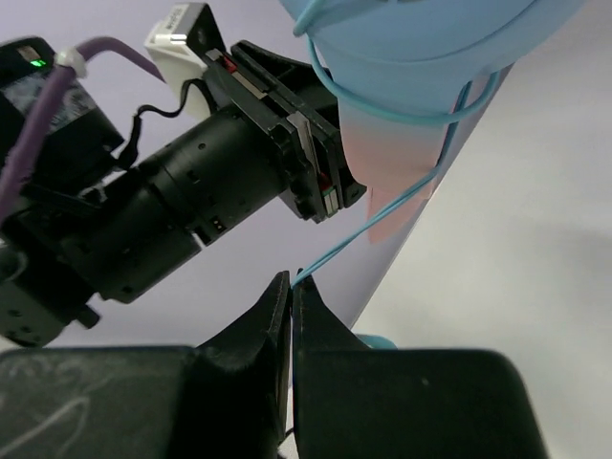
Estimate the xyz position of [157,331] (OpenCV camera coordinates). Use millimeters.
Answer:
(-263, 173, 658)

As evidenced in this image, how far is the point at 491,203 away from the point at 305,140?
380 mm

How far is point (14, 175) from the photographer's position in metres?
0.15

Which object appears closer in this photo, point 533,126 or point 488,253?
point 488,253

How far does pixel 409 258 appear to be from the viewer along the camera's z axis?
22.87 inches

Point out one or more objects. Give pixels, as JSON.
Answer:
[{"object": "thin light blue cord", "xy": [376, 218]}, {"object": "ear cups", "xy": [420, 47]}]

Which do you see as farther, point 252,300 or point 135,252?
point 252,300

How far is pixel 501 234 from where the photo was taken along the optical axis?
42.4 centimetres

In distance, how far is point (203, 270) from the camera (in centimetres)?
65.4

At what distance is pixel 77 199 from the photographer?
16.9cm

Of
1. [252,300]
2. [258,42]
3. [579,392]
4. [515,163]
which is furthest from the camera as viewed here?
[252,300]

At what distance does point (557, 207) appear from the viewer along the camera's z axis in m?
0.37

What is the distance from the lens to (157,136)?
595 millimetres

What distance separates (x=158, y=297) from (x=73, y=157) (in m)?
0.53

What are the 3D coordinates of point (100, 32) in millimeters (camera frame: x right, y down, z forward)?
(-303, -293, 547)

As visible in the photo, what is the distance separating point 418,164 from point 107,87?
1.884 feet

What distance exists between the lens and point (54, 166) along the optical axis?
0.521 feet

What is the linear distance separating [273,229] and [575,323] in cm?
45.9
